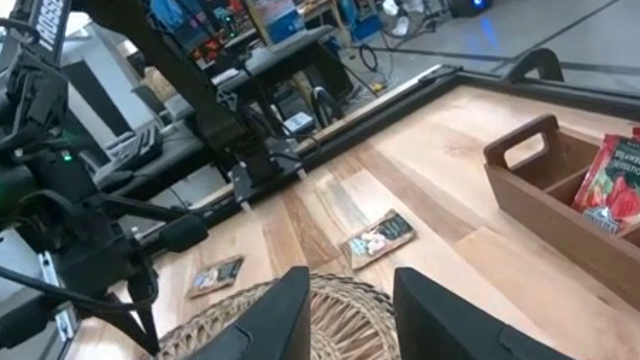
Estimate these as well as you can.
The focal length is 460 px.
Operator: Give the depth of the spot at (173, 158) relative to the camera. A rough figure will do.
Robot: approximately 43 inches
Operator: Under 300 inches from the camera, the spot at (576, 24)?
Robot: yep
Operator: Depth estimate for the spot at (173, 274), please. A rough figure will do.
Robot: approximately 27 inches
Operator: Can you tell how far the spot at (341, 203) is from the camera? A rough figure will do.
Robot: approximately 24 inches
